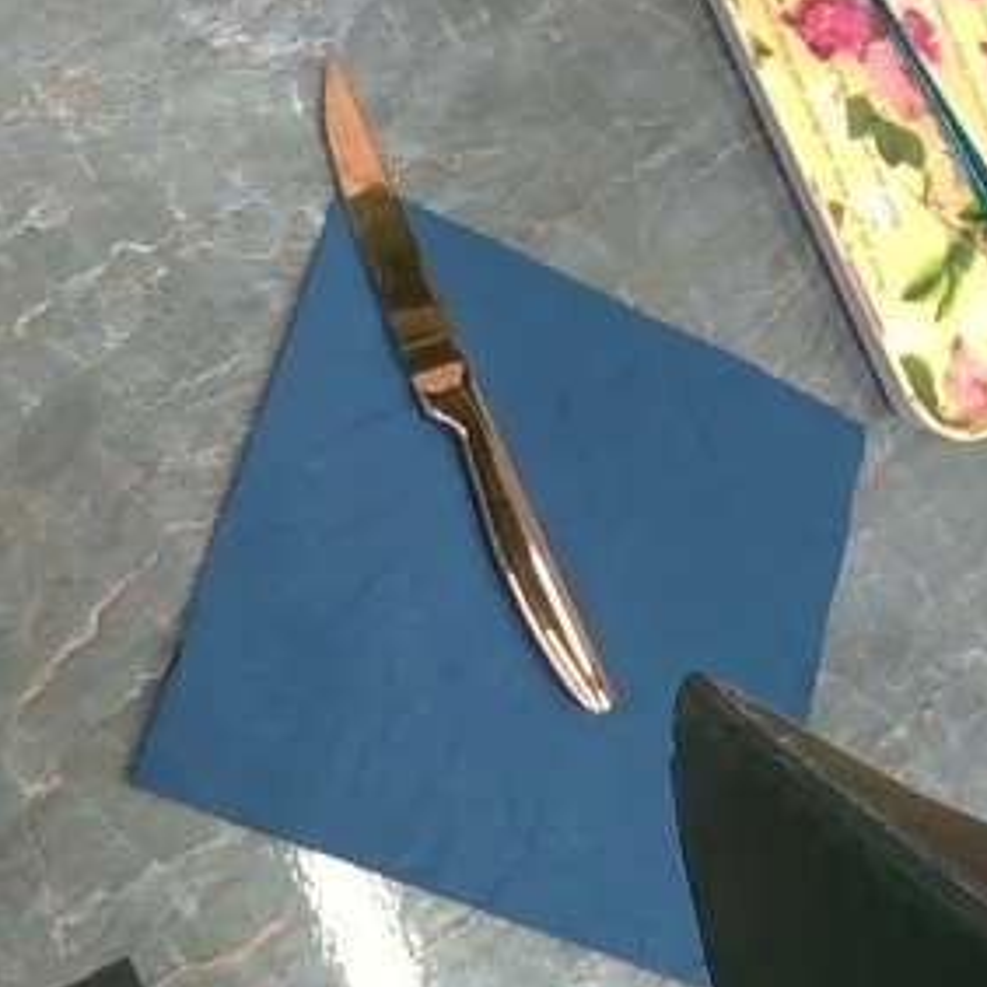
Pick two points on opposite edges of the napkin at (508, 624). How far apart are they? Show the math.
Real span ≈ 19.8 cm
Opposite edges: (414, 883), (626, 304)
Span in pixels = sqrt((626 - 414)^2 + (883 - 304)^2) = 617 px
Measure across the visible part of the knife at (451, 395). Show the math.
Real span ≈ 20.6 cm
Opposite edges: (322, 96), (588, 710)
Span in pixels = sqrt((588 - 322)^2 + (710 - 96)^2) = 669 px
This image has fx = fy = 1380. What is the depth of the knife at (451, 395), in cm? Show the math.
Distance from the camera = focal length * real span / span in pixels = 1380 * 20.6 / 669 = 42.5 cm
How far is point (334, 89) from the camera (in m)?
0.43
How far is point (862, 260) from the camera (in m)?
0.48
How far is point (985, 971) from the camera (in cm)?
8.3
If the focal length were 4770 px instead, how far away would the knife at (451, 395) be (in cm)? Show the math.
Distance from the camera = focal length * real span / span in pixels = 4770 * 20.6 / 669 = 146.9 cm
